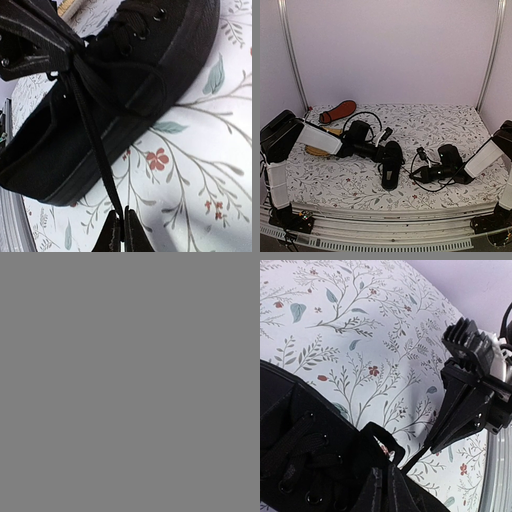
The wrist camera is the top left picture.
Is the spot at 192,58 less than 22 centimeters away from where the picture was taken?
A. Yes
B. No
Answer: A.
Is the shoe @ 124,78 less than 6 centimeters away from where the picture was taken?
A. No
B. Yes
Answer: A.
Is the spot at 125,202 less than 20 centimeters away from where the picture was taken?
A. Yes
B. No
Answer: A.
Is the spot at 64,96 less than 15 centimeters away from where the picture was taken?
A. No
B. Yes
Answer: B.
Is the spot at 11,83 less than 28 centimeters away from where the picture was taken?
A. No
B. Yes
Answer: A.
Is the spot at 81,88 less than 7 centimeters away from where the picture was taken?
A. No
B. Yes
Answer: A.
